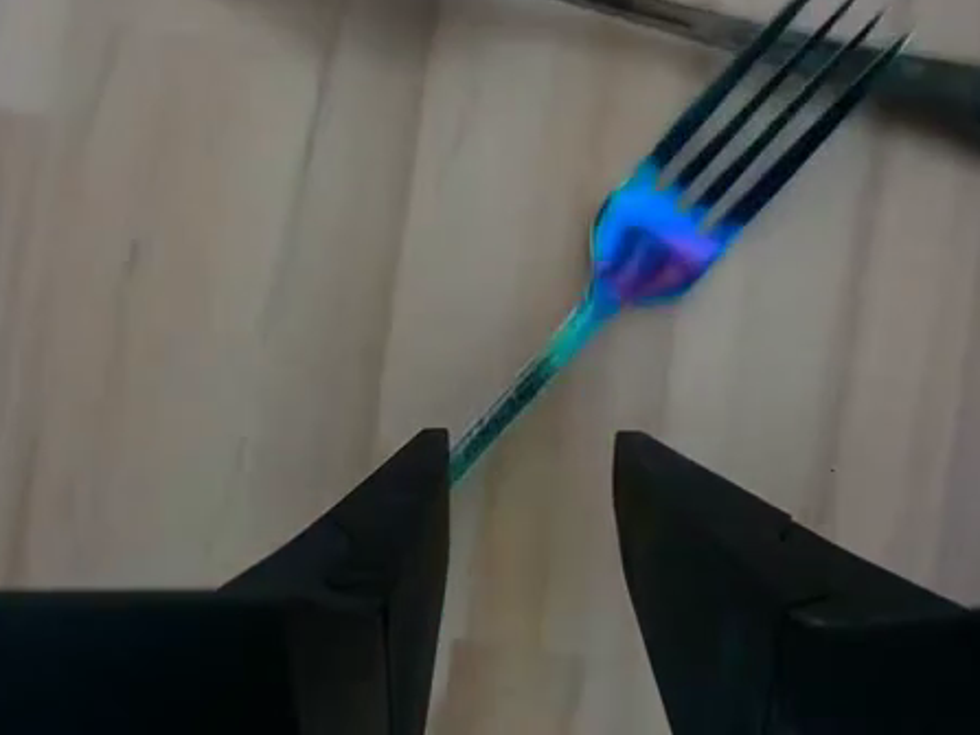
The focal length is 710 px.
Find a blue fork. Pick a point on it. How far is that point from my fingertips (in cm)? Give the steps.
Where the fingertips would meet: pixel (550, 471), depth ≈ 11.0 cm
Blue fork: pixel (663, 240), depth ≈ 13.3 cm
Ahead = object depth - fingertip depth = 13.3 - 11.0 = 2.3 cm
Right of the fingertips ≈ 2.3 cm
Down from the fingertips ≈ -3.9 cm
Straight-line distance = √(ahead² + right² + down²) = √(2.3² + 2.3² + (-3.9)²) = 5.1 cm
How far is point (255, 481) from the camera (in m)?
0.140
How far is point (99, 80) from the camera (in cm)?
14.2
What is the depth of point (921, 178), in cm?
14.0
